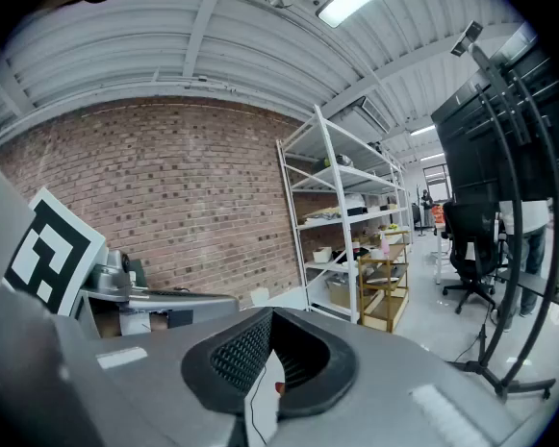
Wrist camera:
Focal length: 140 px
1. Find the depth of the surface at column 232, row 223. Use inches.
Approx. 47.4in.
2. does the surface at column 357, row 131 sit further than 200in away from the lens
Nope.
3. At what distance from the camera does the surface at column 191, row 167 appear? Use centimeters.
Approx. 105.3cm.
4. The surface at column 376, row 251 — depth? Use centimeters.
Approx. 106.3cm.
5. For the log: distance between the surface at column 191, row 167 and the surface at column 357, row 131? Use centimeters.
Approx. 273.6cm.
